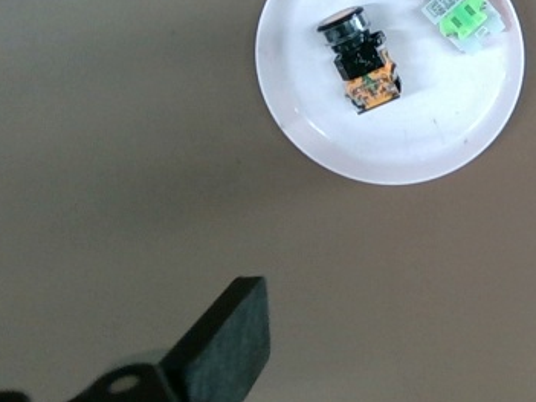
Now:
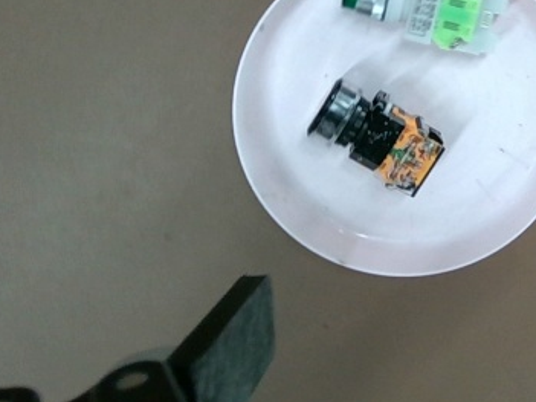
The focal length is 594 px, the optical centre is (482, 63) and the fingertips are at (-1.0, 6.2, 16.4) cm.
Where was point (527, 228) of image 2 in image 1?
[417, 183]
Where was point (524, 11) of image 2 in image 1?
[508, 41]
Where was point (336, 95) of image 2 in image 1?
[353, 17]
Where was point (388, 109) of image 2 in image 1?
[380, 48]
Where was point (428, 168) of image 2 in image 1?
[380, 102]
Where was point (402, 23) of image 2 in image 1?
out of view
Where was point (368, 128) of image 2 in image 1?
[359, 51]
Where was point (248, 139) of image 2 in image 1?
[273, 6]
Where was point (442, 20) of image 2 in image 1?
[452, 15]
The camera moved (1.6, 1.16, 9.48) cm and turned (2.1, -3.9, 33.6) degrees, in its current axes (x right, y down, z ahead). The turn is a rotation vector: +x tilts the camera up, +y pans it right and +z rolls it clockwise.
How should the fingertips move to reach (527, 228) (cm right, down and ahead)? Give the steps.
Match in image 1: (417, 183)
Lens distortion: small
Corrected for the turn = (417, 183) rotated by (-2.1, 3.9, -33.6) degrees = (539, 209)
Disparity in y = 209 - 228 = -19 px
Pixels from centre = 209 - 63 = 146 px
Depth = (focal length * move down - pixels from centre * move ahead) / disparity = (594 * 1.16 - 146 * 9.48) / (-19) = (689.04 - 1384.08) / (-19) = -695.04 / (-19) = 36.6 cm
Right of the camera = (x - centre x) * depth / focal length = (527 - 482) * 36.6 / 594 = 2.8 cm
Down from the camera = (y - centre y) * depth / focal length = (228 - 63) * 36.6 / 594 = 10.2 cm
Offset = (right, down, depth) - fingertips = (2.8, 10.2, 36.6) - (-1.0, 6.2, 16.4) = (3.8, 4.0, 20.2) cm
Between the fingers? no
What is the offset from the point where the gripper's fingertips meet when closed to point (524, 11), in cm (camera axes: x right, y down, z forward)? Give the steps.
Match in image 1: (508, 41)
Lens distortion: small
Corrected for the turn = (508, 41) rotated by (-2.1, 3.9, -33.6) degrees = (536, 39)
Disparity in y = 39 - 11 = 28 px
Pixels from centre = 39 - 63 = -24 px
Depth = (focal length * move down - pixels from centre * move ahead) / disparity = (594 * 1.16 - (-24) * 9.48) / 28 = (689.04 - (-227.52)) / 28 = 916.56 / 28 = 32.7 cm
Right of the camera = (x - centre x) * depth / focal length = (524 - 482) * 32.7 / 594 = 2.3 cm
Down from the camera = (y - centre y) * depth / focal length = (11 - 63) * 32.7 / 594 = -2.9 cm
Offset = (right, down, depth) - fingertips = (2.3, -2.9, 32.7) - (-1.0, 6.2, 16.4) = (3.3, -9.1, 16.3) cm
Between the fingers? no
